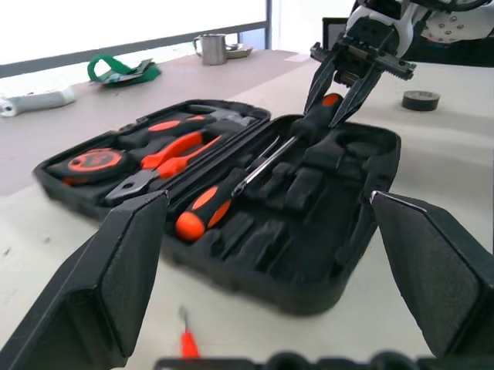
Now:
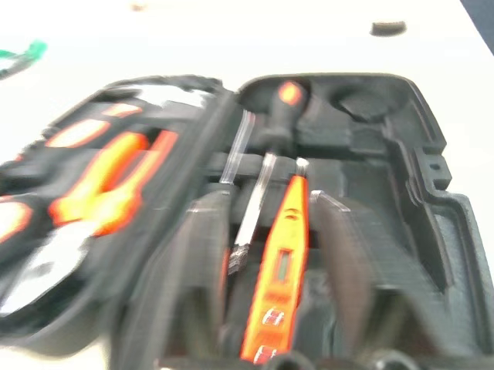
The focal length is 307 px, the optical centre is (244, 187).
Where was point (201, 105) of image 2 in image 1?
[247, 125]
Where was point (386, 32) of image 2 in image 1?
[413, 108]
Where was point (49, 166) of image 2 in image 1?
[140, 139]
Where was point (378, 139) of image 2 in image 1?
[360, 169]
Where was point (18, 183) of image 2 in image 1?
[122, 144]
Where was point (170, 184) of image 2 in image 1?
[210, 162]
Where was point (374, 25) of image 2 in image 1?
[406, 99]
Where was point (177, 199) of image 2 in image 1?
[212, 170]
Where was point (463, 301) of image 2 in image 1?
[352, 247]
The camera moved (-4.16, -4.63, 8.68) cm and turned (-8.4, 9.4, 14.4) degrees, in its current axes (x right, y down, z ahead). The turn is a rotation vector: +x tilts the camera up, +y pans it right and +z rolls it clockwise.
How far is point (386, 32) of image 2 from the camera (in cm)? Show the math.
Match in image 1: (413, 108)
Lens distortion: small
Corrected for the turn = (413, 108) rotated by (8.4, -9.4, -14.4) degrees = (331, 32)
Shift in x = 331 - 386 = -55 px
Pixels from centre = 331 - 244 = 87 px
Depth = (focal length · move right - pixels from centre · move ahead) / shift = (307 · (-4.16) - 87 · 8.68) / (-55) = (-1277.12 - 755.16) / (-55) = -2032.28 / (-55) = 37.0 cm
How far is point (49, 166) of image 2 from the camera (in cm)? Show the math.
Match in image 1: (140, 139)
Lens distortion: small
Corrected for the turn = (140, 139) rotated by (8.4, -9.4, -14.4) degrees = (60, 124)
Shift in y = 124 - 166 = -42 px
Pixels from centre = 124 - 187 = -63 px
Depth = (focal length · move down - pixels from centre · move ahead) / shift = (307 · (-4.63) - (-63) · 8.68) / (-42) = (-1421.41 - (-546.84)) / (-42) = -874.57 / (-42) = 20.8 cm
